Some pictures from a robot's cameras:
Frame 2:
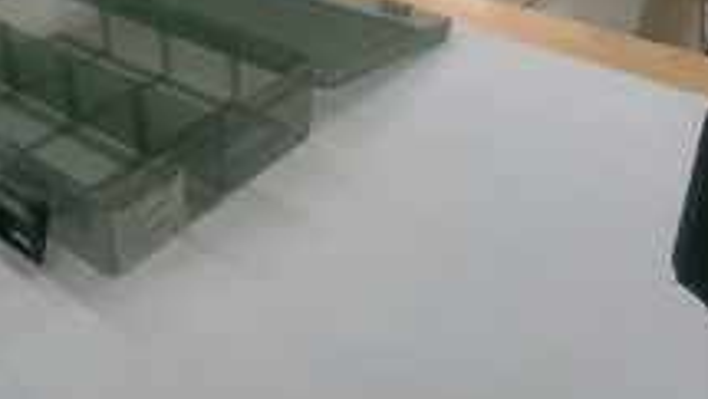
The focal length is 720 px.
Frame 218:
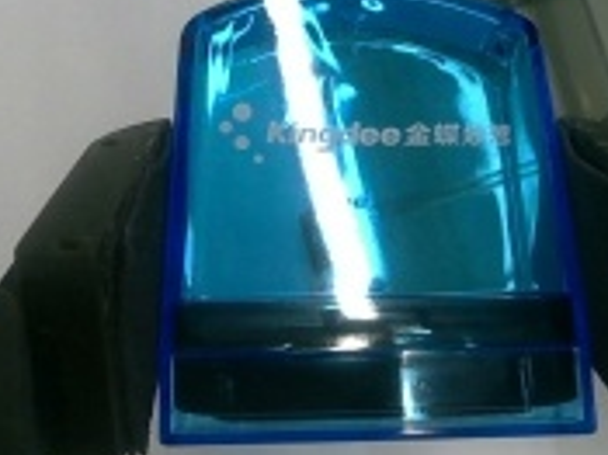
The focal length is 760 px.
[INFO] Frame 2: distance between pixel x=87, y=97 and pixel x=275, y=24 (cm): 15.4
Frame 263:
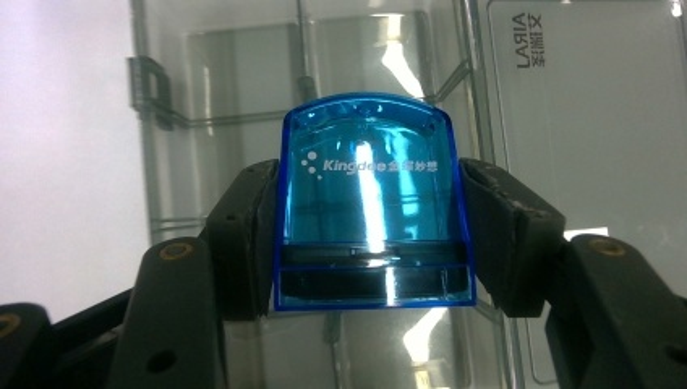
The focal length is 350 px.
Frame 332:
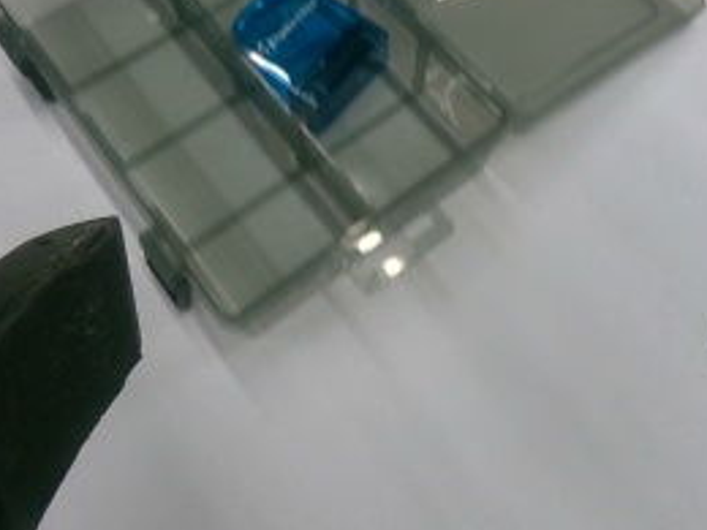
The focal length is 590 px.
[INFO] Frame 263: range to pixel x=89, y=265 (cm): 17.1
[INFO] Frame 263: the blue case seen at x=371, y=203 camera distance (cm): 8.7
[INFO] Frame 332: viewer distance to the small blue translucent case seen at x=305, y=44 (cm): 24.8
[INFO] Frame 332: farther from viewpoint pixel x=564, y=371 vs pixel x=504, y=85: pixel x=504, y=85
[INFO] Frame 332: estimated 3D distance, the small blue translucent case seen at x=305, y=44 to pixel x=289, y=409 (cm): 15.0
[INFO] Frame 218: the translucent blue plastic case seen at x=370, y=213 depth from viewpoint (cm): 8.6
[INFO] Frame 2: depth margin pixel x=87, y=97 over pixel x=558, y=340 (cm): 7.6
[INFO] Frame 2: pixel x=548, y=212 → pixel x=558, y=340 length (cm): 7.2
